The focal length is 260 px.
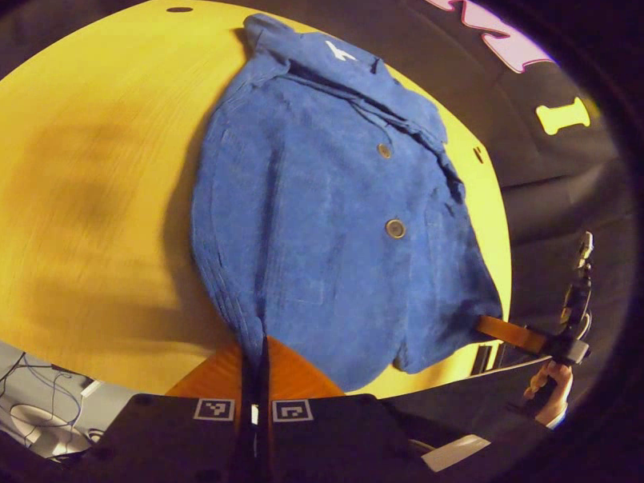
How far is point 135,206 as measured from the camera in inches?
5.67

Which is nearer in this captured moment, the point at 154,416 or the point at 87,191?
the point at 154,416

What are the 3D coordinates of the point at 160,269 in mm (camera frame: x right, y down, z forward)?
(-108, 22, 147)

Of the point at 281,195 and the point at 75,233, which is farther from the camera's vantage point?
the point at 281,195

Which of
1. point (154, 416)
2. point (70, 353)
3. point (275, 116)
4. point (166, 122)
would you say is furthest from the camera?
point (275, 116)

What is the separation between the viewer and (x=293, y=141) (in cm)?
23.1

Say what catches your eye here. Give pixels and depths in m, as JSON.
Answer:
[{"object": "blue corduroy shirt", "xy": [318, 221], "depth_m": 0.223}, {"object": "yellow wooden table", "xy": [63, 197], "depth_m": 0.113}]

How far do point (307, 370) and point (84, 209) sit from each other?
18.8 centimetres

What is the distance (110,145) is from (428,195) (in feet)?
1.16

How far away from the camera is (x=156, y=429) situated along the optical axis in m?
0.04

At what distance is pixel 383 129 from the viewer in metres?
0.30

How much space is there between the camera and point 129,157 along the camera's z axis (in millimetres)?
145

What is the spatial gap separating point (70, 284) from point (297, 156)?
0.23 m

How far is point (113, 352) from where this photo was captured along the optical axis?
0.382 ft

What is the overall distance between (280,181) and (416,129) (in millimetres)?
248

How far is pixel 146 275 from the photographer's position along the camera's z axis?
14.1 centimetres

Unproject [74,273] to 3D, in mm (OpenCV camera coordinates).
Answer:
(-166, 24, 112)

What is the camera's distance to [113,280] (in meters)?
0.13
